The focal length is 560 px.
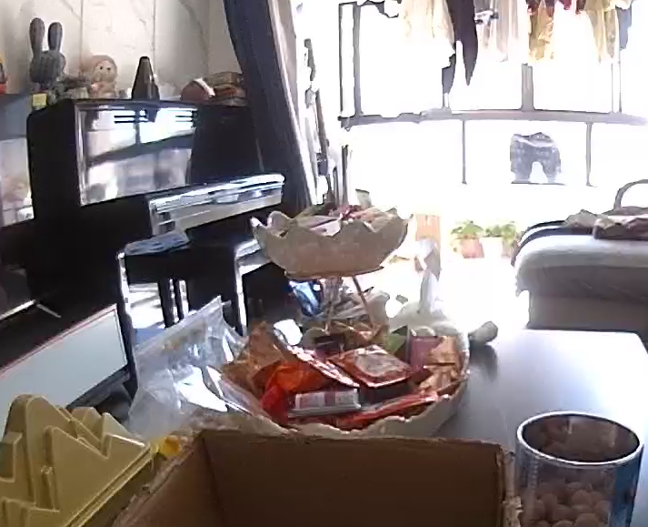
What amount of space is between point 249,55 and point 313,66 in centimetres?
129.7

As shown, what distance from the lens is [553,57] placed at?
3.141 m

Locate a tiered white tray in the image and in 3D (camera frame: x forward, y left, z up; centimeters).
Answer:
(349, 375), at (61.5, -2.8, -12.4)

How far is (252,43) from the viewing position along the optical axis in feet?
9.175

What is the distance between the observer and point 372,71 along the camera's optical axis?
4.270 metres

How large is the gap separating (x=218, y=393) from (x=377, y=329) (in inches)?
8.84

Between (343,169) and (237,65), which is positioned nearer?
(237,65)

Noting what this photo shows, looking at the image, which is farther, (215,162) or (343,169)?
(343,169)

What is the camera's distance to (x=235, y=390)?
0.610 meters

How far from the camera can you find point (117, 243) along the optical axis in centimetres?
175.4

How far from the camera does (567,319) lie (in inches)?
71.35

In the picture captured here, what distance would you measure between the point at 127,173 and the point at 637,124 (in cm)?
308.4

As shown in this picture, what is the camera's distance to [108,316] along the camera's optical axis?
1745 millimetres

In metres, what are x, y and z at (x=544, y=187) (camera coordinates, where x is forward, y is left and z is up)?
(4.015, -1.625, 0.634)

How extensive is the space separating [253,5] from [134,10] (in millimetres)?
633

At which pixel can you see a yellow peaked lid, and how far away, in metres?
[54, 511], 0.381 metres

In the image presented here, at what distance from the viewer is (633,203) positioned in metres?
3.349

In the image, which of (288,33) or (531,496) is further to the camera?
(288,33)

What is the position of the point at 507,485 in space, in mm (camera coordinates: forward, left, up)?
(295, -106, -128)
